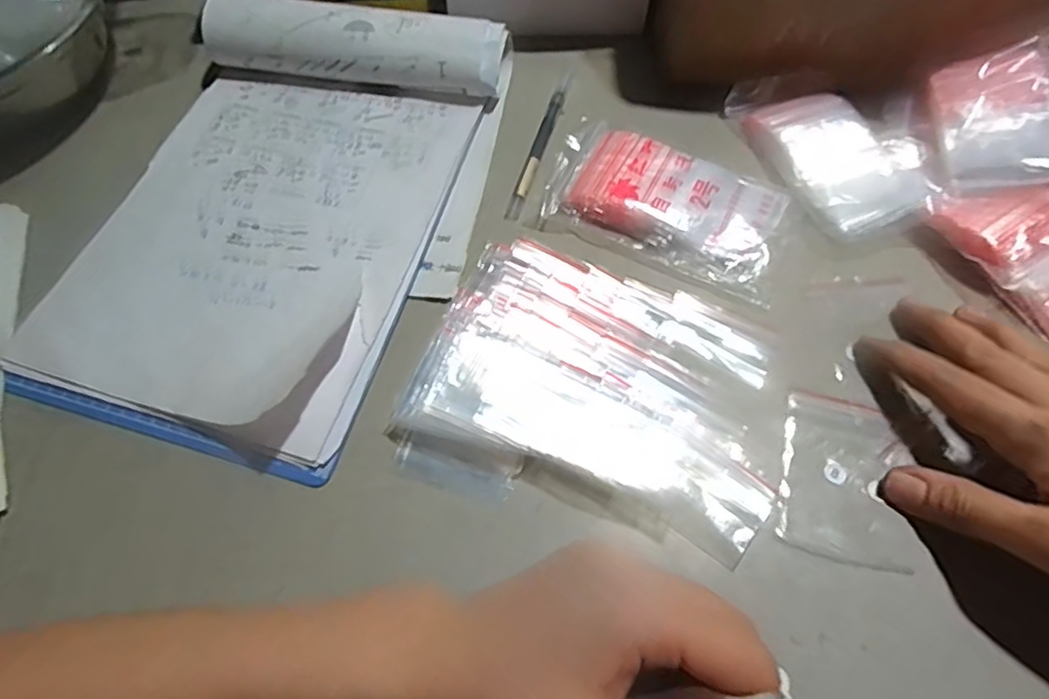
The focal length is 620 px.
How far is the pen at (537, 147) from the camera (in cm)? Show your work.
Edge pixels: (568, 75), (510, 220)
True size across the view ≈ 10.8 cm
Apparent size = √((568 - 510)² + (220 - 75)²) = 156 px
Distance = focal length × true size / apparent size = 620 × 10.8 / 156 = 42.9 cm
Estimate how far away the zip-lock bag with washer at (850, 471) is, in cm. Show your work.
Edge pixels: (842, 400), (842, 563)
True size across the view ≈ 7.9 cm
Apparent size = 563 - 400 = 163 px
Distance = focal length × true size / apparent size = 620 × 7.9 / 163 = 30.0 cm
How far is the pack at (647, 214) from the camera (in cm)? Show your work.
Edge pixels: (556, 157), (781, 241)
True size across the view ≈ 15.0 cm
Apparent size = √((781 - 556)² + (241 - 157)²) = 240 px
Distance = focal length × true size / apparent size = 620 × 15.0 / 240 = 38.8 cm
